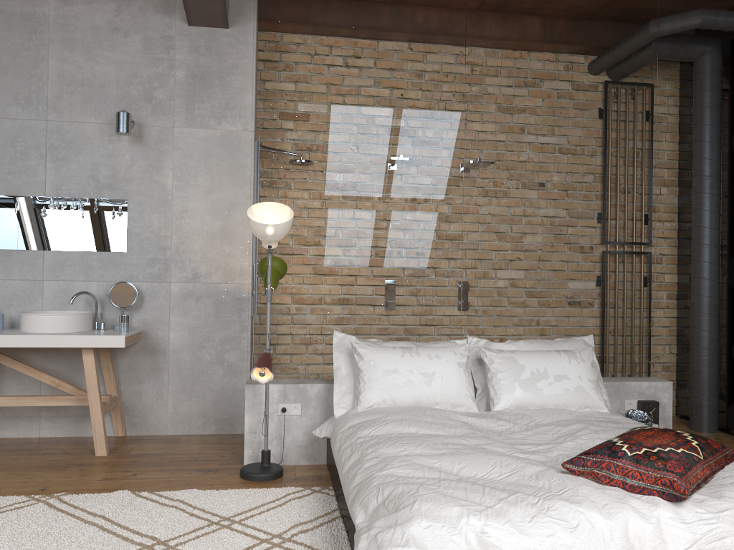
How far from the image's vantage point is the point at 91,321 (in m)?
4.28

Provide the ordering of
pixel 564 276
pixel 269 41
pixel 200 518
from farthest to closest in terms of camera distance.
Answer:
1. pixel 564 276
2. pixel 269 41
3. pixel 200 518

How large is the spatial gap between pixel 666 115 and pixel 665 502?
445cm

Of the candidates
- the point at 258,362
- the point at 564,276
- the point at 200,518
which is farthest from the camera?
the point at 564,276

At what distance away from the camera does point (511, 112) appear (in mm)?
4335

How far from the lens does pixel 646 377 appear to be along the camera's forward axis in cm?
443

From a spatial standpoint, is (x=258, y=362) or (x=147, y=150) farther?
(x=147, y=150)

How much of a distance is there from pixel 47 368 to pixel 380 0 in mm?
3419

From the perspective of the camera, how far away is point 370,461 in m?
2.71

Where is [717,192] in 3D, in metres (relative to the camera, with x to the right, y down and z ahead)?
(2.74, -0.65, 4.96)

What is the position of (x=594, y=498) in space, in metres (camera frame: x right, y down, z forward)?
(0.78, 0.77, 2.18)

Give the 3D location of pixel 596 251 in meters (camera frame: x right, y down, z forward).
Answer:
(1.60, -0.17, 4.42)

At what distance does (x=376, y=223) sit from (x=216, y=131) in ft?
4.74

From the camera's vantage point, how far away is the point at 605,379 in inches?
170

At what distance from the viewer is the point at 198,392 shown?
4623 millimetres

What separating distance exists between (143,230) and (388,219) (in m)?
1.79

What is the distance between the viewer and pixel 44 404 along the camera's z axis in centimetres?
421

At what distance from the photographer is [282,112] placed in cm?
411

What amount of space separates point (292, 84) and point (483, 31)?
4.45 ft

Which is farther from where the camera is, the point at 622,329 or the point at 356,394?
the point at 622,329

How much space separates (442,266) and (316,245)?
0.85 m

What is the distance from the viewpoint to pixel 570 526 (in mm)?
2045

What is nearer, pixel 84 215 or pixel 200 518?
pixel 200 518
